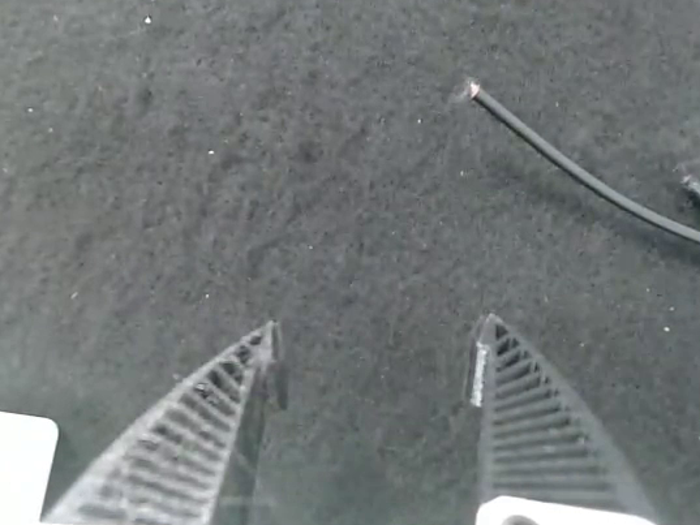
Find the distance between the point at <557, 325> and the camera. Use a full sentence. The depth of the point at <557, 325> is 15.5 centimeters.
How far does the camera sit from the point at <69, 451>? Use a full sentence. The distance between the camera and the point at <69, 451> comes out to 15.2 centimeters.
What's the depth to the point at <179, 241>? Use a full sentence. The point at <179, 241> is at a depth of 16.1 centimeters.
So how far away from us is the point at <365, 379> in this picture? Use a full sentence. The distance from the camera to the point at <365, 379> is 15.3 centimeters.
